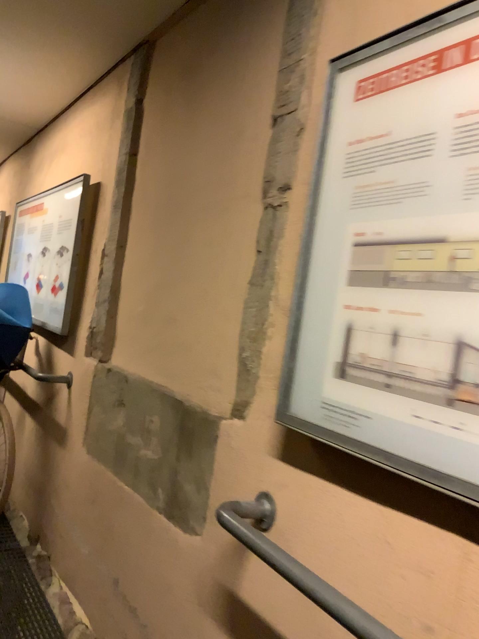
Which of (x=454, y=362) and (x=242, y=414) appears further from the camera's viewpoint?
(x=242, y=414)

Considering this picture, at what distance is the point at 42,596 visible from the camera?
2.38 m

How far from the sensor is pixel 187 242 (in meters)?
2.10

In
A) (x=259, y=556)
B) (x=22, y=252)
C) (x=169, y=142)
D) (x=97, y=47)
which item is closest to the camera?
(x=259, y=556)

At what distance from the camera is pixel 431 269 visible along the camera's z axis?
0.99 m

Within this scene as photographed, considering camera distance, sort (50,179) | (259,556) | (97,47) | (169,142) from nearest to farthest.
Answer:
(259,556) < (169,142) < (97,47) < (50,179)

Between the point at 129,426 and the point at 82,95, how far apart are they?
225cm

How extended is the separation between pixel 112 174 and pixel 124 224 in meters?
0.32

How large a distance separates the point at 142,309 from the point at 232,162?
0.83 metres

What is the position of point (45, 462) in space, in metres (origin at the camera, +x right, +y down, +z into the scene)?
(-1.09, 0.84, 2.98)

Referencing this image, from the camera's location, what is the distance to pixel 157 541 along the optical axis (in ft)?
6.03

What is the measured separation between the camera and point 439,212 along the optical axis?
1.00m

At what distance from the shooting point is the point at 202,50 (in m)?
2.20

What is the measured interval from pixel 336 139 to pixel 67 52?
6.95 feet

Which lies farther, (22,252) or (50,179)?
(22,252)

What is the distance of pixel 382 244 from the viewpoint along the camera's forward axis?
1.11m

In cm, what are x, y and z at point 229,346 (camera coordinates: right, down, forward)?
(-3, 11, 171)

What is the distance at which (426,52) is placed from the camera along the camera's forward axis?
3.47 feet

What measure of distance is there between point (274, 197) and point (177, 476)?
0.99m

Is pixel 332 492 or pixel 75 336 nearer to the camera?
pixel 332 492

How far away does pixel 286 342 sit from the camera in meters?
1.35

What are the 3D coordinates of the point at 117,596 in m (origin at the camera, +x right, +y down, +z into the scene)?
(-0.46, 1.09, 2.04)

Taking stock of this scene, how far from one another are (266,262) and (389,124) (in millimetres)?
555
